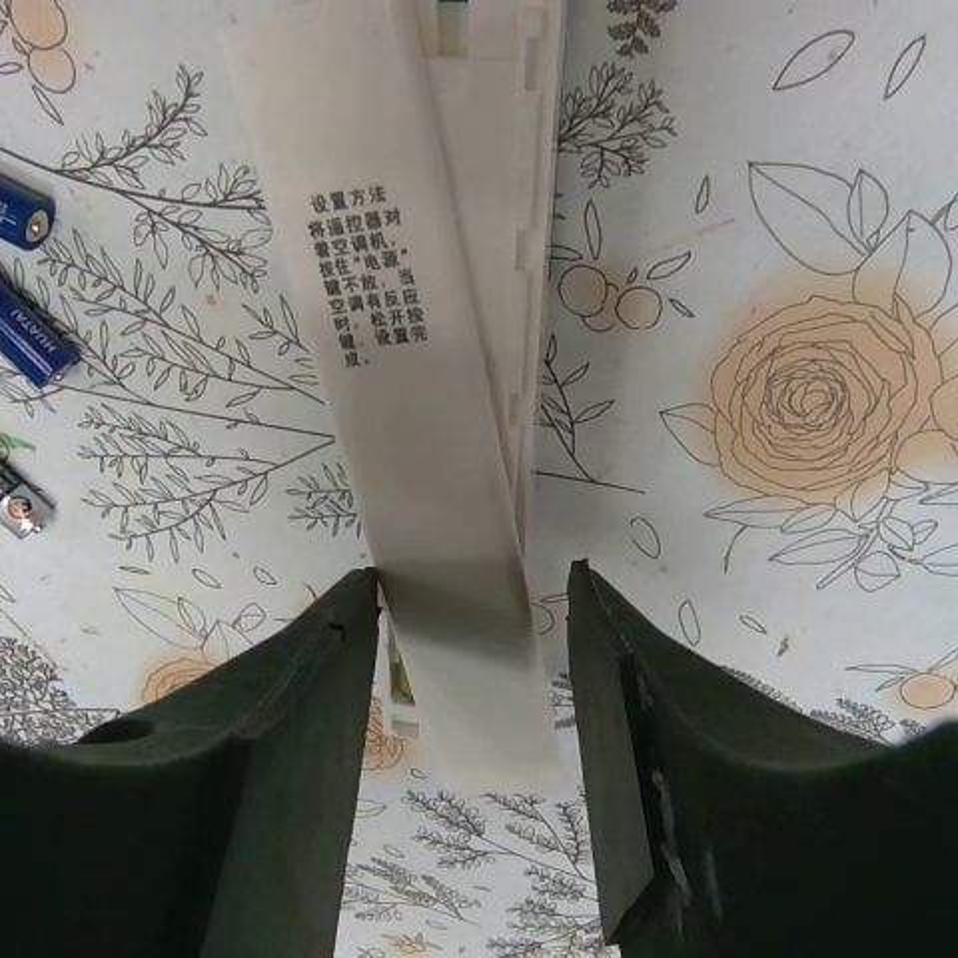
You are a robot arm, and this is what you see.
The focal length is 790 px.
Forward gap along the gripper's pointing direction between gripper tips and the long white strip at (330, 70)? 2.7 cm.
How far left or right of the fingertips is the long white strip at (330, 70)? Left 1.9 cm.
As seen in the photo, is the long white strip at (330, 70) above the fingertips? Yes.
